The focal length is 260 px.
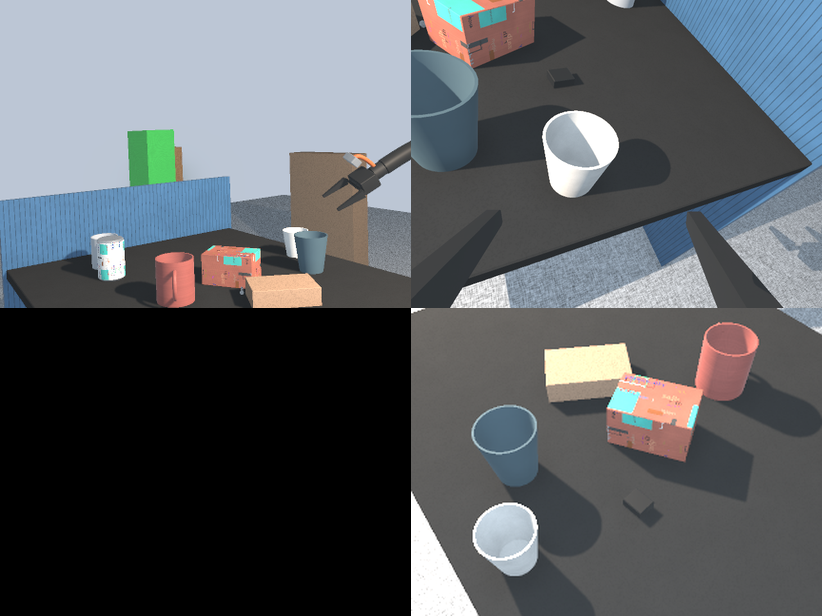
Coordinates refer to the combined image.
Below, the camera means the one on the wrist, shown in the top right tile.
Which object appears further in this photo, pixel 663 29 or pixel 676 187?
pixel 663 29

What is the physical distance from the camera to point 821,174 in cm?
168.6

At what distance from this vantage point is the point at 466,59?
38.2 cm

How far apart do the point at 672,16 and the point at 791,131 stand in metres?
0.453

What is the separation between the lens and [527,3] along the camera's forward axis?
410 mm

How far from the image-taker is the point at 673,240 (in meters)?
0.923

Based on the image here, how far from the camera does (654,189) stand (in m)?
0.347

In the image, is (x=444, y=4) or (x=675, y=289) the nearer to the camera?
(x=444, y=4)

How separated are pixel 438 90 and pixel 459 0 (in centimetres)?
16.2

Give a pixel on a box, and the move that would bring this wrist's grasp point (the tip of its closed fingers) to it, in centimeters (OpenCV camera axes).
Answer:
(479, 27), offset (-18.2, -21.2, 22.7)

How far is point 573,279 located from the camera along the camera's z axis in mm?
915

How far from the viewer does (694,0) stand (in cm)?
66.5

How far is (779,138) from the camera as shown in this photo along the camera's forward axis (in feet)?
1.650

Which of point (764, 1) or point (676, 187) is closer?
point (676, 187)

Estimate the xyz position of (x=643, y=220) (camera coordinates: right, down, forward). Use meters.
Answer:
(0.033, 0.083, 0.317)

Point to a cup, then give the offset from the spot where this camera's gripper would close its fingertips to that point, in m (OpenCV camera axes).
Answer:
(578, 149), offset (-0.037, -0.038, 0.189)

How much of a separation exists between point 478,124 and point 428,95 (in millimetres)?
66

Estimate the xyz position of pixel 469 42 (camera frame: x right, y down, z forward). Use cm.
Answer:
(-20.7, -15.8, 36.1)

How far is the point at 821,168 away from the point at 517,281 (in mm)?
1957
